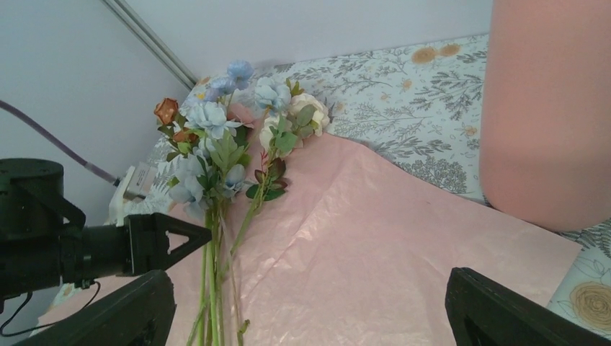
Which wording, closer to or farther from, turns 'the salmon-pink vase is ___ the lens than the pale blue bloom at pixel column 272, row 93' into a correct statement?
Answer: closer to
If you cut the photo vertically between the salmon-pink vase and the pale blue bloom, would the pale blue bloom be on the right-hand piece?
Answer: no
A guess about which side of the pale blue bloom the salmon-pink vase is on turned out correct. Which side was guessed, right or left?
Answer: right
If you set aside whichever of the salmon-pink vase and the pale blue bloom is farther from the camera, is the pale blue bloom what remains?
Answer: no
